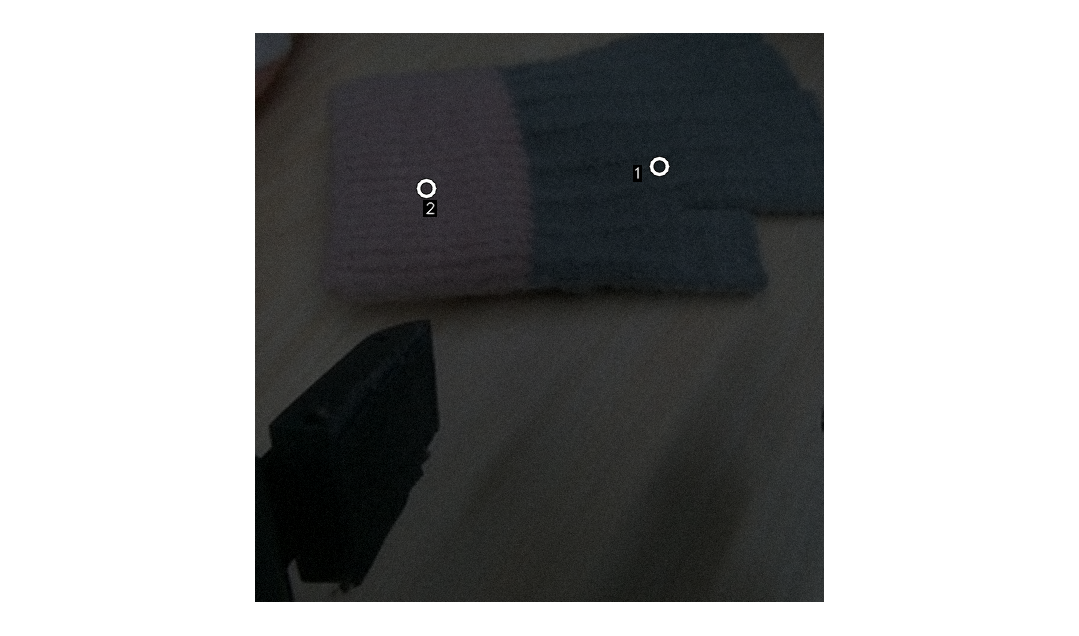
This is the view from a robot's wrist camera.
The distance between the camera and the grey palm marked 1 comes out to six inches.
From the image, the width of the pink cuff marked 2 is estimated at two inches.
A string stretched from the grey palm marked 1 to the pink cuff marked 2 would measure three inches.
